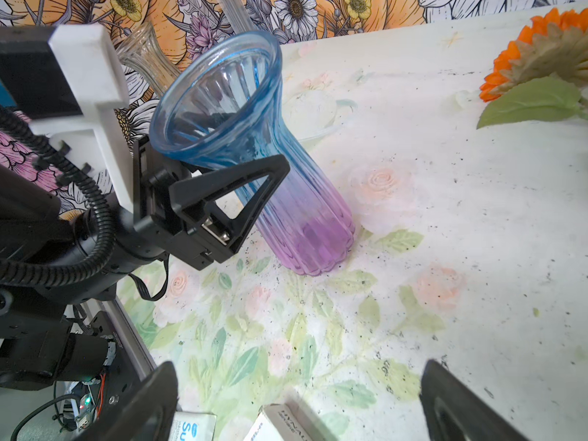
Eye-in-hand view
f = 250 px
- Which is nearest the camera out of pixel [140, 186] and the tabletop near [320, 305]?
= pixel [140, 186]
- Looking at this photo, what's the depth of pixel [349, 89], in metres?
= 0.472
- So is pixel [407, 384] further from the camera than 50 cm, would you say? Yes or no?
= No.
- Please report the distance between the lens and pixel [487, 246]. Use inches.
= 9.7
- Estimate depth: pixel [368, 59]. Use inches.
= 19.3
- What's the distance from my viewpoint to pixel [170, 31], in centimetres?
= 63.2
